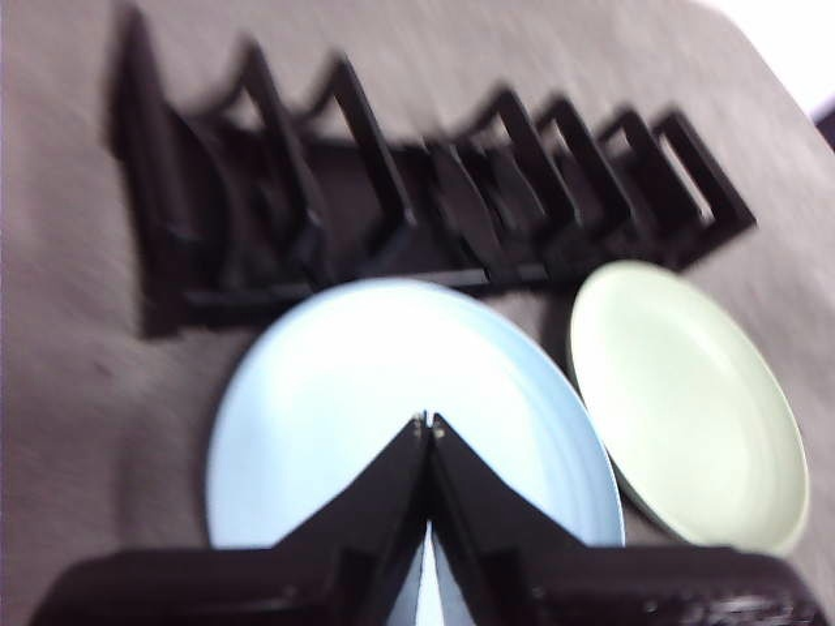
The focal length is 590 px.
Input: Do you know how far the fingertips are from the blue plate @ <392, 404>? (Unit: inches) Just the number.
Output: 6.9
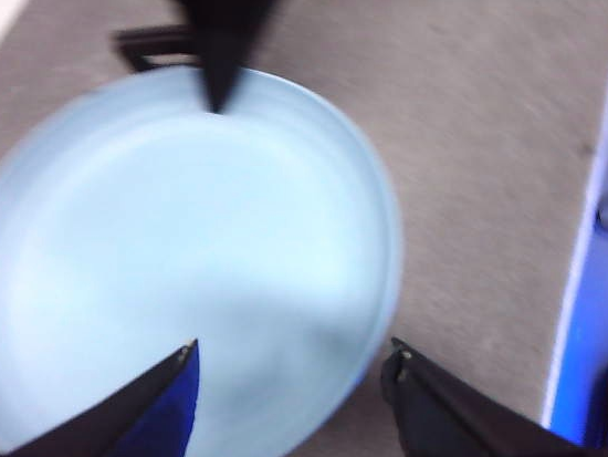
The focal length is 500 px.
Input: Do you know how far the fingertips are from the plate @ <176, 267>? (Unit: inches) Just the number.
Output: 5.0
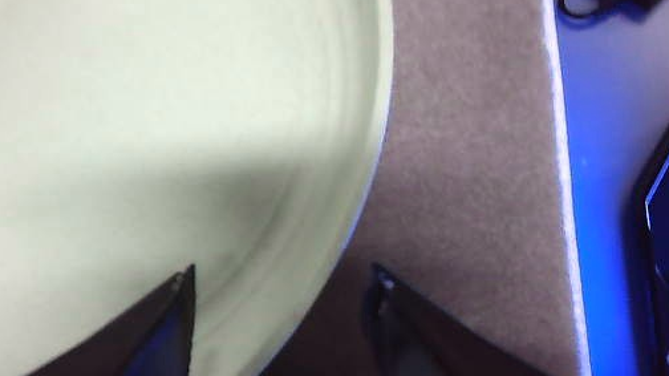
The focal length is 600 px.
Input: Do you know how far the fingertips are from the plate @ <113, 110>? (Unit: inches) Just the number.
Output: 4.3
